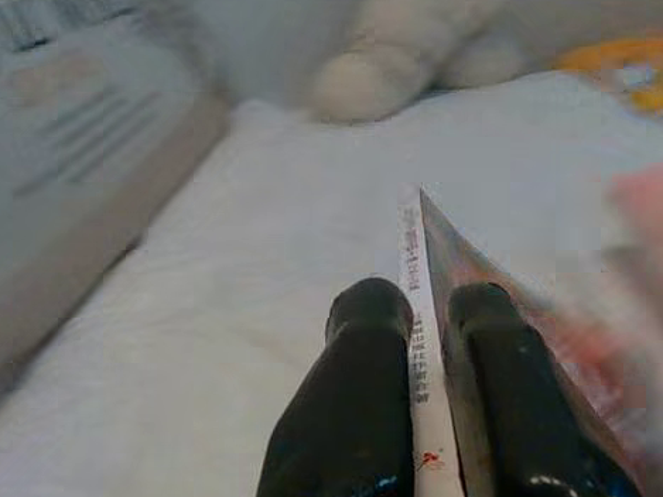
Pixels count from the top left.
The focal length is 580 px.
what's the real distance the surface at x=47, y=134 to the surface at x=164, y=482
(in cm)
46.0 cm
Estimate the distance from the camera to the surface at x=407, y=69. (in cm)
104.9 cm
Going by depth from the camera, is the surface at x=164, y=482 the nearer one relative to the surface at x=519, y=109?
yes
